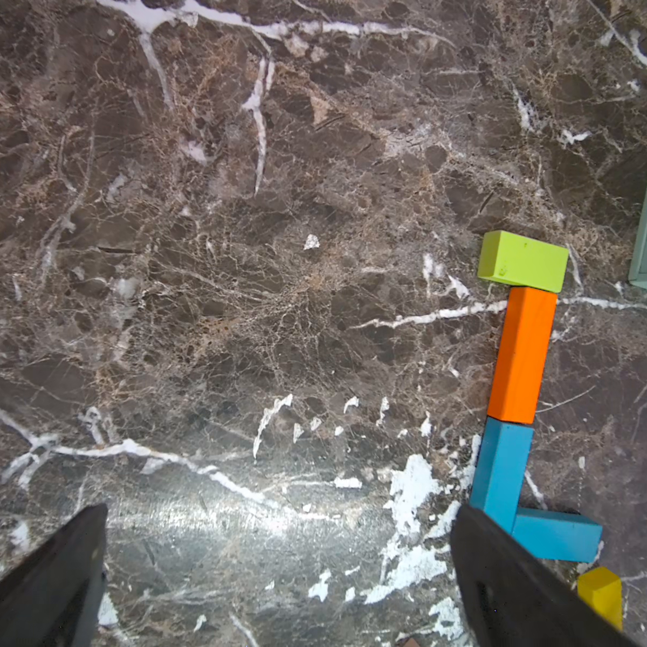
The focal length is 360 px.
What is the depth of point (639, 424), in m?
0.312
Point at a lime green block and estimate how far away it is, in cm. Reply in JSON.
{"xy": [516, 261], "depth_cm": 24.7}
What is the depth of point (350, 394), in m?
0.240
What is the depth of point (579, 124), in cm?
26.9
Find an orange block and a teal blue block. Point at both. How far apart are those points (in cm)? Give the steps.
Orange block: pixel (530, 304), depth ≈ 25.3 cm
Teal blue block: pixel (505, 439), depth ≈ 25.7 cm
Offset across the image ≈ 9.1 cm
Depth offset = 25.7 - 25.3 = 0.4 cm
Total distance = sqrt(offset across the image^2 + depth offset^2) = sqrt(9.1^2 + 0.4^2) = 9.1 cm
